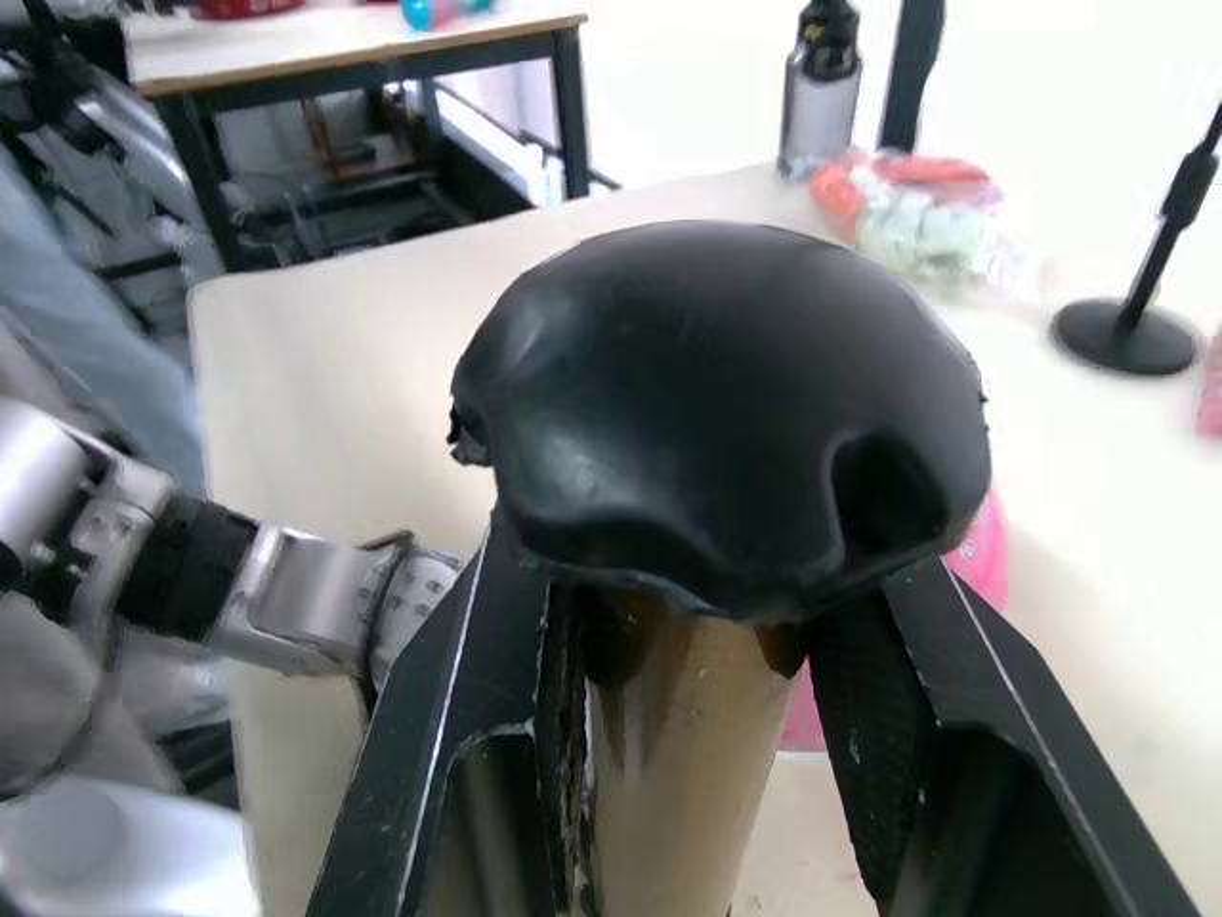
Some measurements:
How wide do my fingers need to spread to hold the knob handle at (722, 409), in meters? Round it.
Probably around 0.05 meters.

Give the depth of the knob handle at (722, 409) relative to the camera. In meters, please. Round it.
Its depth is about 0.06 meters.

